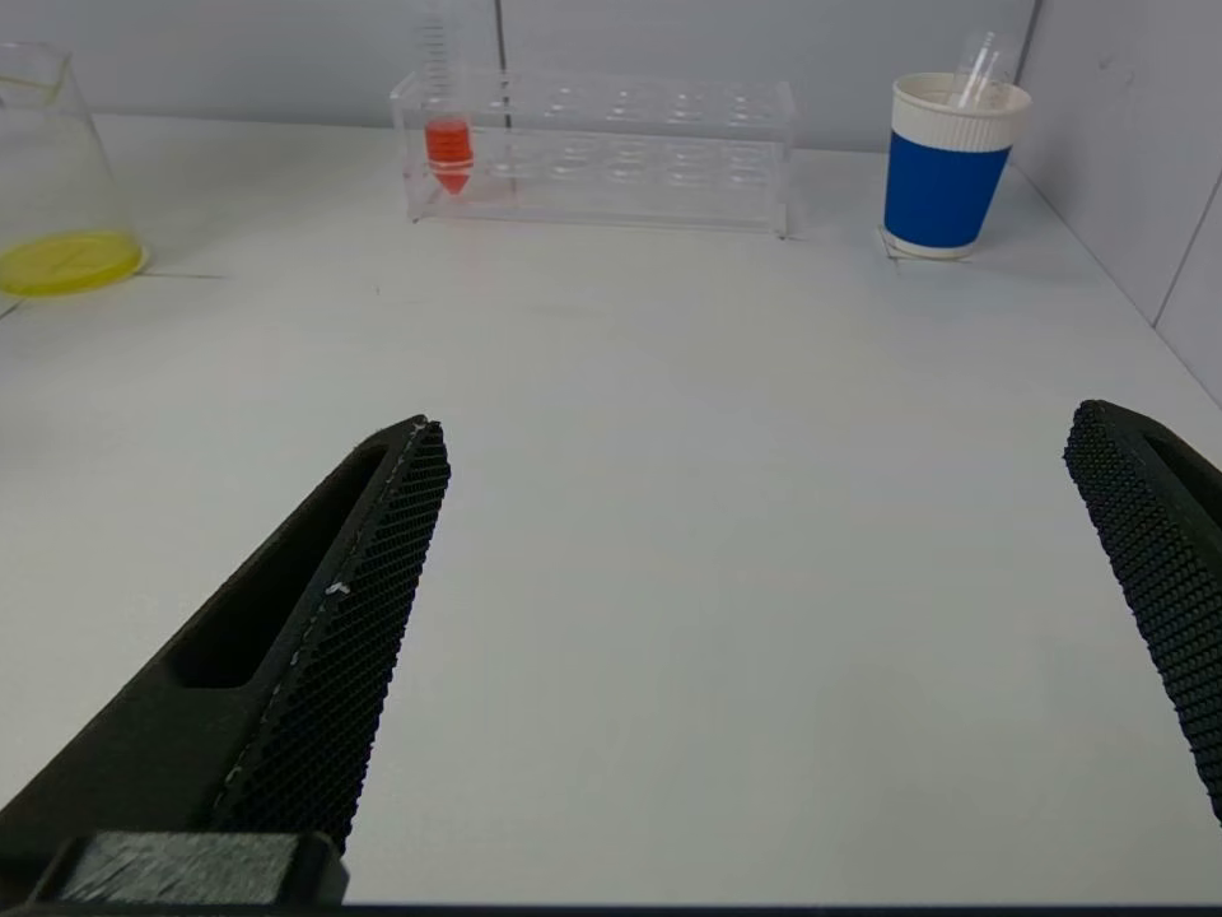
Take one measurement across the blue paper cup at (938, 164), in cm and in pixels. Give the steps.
Real span ≈ 6.3 cm
Opposite edges: (889, 161), (1002, 170)
Span in the image = √((1002 - 889)² + (170 - 161)²) = 113 px
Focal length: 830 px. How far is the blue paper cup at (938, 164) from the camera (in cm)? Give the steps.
Distance from the camera = focal length × real span / span in the image = 830 × 6.3 / 113 = 46.3 cm
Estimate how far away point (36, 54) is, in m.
0.393
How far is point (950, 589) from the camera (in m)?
0.292
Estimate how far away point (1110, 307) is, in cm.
46.8
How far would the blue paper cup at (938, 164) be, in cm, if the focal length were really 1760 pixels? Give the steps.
Distance from the camera = focal length × real span / span in the image = 1760 × 6.3 / 113 = 98.1 cm
